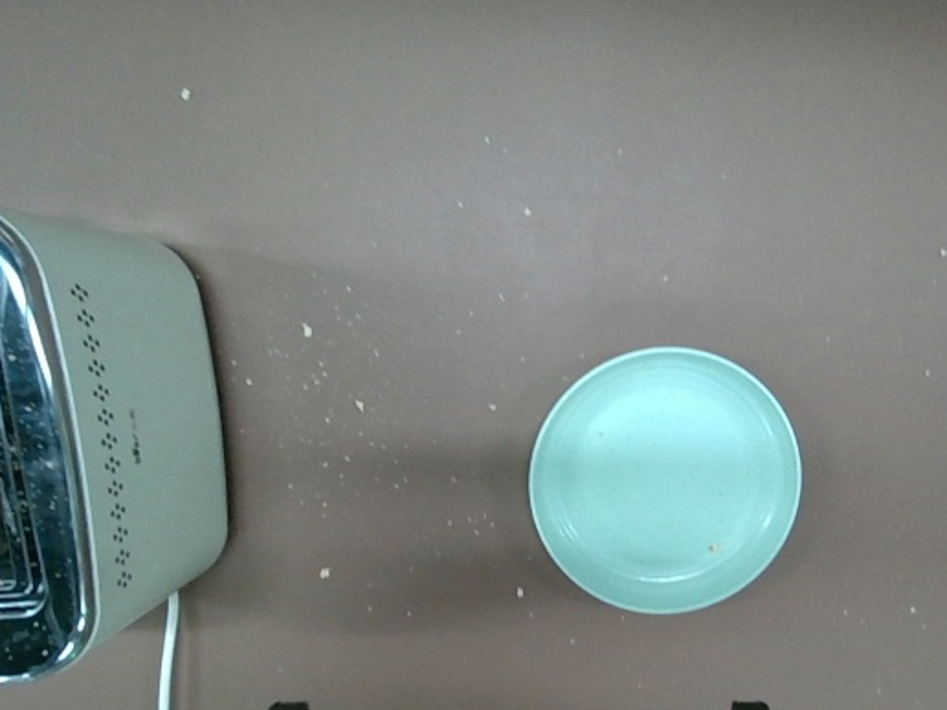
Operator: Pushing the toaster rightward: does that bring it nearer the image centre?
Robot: yes
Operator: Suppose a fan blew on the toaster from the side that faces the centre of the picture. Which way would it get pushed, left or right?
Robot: left
